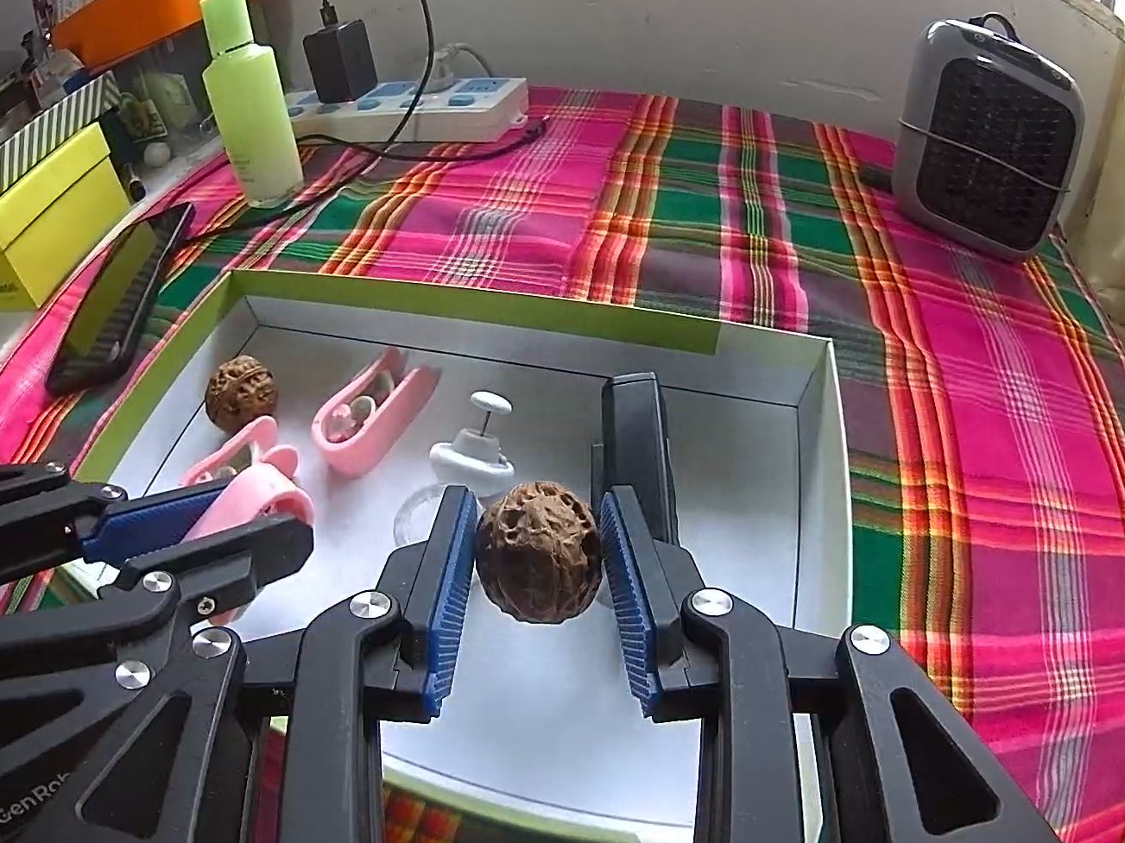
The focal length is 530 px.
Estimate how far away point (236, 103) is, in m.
0.26
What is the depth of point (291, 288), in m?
0.20
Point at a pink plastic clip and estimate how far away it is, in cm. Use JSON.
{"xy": [357, 455], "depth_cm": 16.5}
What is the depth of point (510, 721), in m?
0.12
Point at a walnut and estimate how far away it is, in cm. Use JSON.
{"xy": [539, 540], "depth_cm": 10.3}
